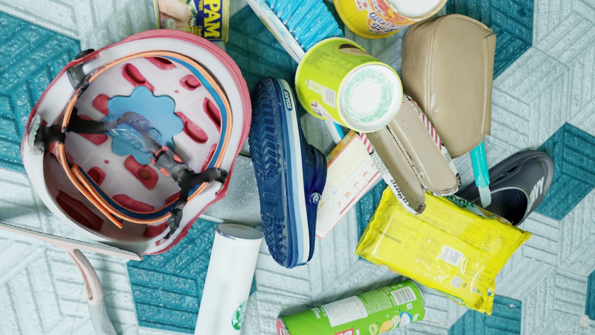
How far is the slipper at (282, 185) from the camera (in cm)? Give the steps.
Opposite edges: (272, 77), (303, 265)
Physical size across the view ≈ 25.0 cm
Size in the image = √((303 − 272)² + (265 − 77)²) = 191 px
Focal length ≈ 430 px
Distance from the camera = focal length × physical size / size in the image = 430 × 25.0 / 191 = 56.3 cm
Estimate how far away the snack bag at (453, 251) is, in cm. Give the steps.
Opposite edges: (376, 207), (502, 267)
Physical size across the view ≈ 21.7 cm
Size in the image = √((502 − 376)² + (267 − 207)²) = 140 px
Distance from the camera = focal length × physical size / size in the image = 430 × 21.7 / 140 = 66.7 cm
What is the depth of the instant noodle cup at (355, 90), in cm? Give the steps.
Opposite edges: (302, 58), (392, 120)
Physical size across the view ≈ 13.4 cm
Size in the image = √((392 − 302)² + (120 − 58)²) = 109 px
Distance from the camera = focal length × physical size / size in the image = 430 × 13.4 / 109 = 52.9 cm
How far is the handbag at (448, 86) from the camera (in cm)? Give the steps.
Opposite edges: (460, 14), (451, 157)
Physical size across the view ≈ 21.4 cm
Size in the image = √((460 − 451)² + (157 − 14)²) = 143 px
Distance from the camera = focal length × physical size / size in the image = 430 × 21.4 / 143 = 64.3 cm
